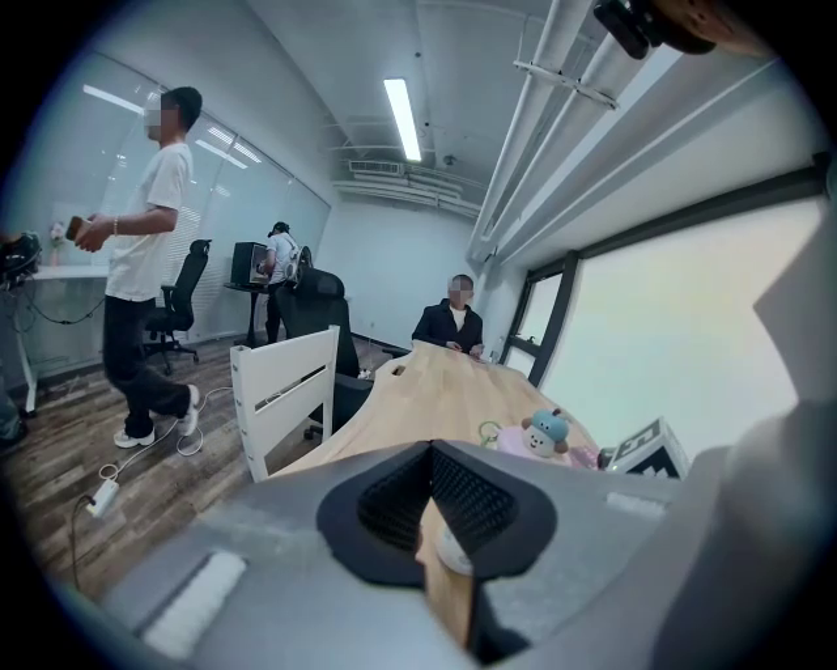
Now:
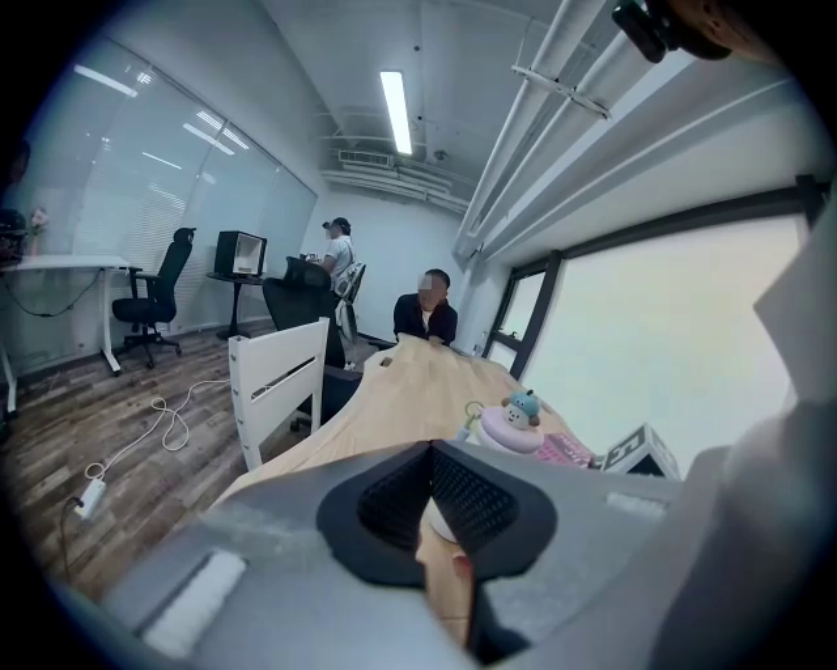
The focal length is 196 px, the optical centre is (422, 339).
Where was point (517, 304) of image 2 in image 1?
[534, 307]
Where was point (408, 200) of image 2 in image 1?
[420, 207]
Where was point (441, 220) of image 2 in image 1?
[453, 226]
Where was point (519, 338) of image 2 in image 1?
[538, 342]
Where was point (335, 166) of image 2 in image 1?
[346, 177]
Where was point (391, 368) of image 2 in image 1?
[404, 376]
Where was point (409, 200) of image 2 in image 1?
[421, 207]
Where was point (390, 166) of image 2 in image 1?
[400, 174]
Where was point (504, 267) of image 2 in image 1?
[519, 270]
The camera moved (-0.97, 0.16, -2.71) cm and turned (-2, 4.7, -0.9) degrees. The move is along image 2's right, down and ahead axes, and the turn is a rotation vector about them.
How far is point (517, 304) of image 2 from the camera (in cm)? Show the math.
In image 1: (534, 307)
Lens distortion: too large to triangulate
Estimated depth ≈ 205.7 cm
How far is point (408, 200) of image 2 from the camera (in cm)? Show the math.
In image 1: (420, 207)
Lens distortion: too large to triangulate
Estimated depth ≈ 306.8 cm
